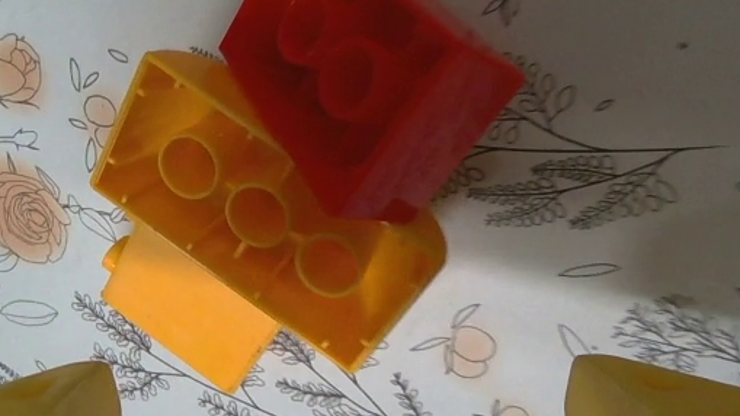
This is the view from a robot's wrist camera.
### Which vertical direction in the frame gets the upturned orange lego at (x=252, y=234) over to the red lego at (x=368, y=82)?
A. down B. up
B. up

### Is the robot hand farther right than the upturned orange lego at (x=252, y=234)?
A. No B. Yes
B. Yes

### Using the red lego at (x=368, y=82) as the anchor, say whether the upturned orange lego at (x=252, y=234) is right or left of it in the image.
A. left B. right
A. left

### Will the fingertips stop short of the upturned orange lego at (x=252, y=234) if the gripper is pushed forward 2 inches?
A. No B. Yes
A. No

